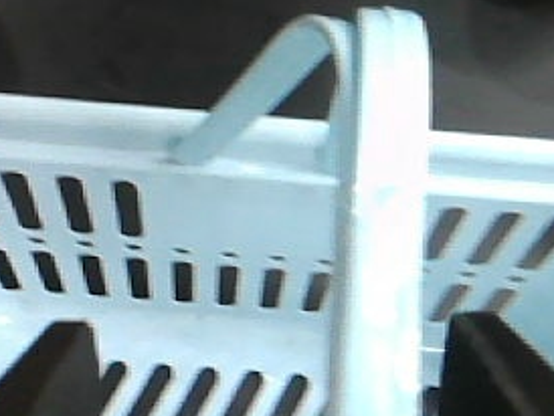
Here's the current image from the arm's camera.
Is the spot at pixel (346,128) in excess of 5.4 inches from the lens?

yes

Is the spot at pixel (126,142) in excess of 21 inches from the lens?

no

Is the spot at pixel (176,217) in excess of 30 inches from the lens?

no

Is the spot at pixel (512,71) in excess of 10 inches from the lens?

yes

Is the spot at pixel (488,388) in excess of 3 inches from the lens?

yes

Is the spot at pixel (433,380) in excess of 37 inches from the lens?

no

